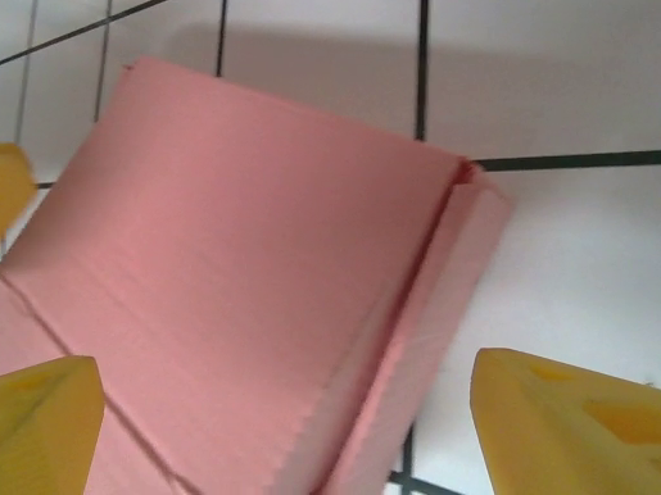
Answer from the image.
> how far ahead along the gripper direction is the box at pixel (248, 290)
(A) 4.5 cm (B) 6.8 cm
A
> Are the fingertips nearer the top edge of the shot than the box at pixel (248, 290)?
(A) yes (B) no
B
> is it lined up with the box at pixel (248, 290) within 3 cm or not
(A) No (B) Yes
B
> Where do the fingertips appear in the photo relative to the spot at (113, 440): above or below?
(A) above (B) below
A
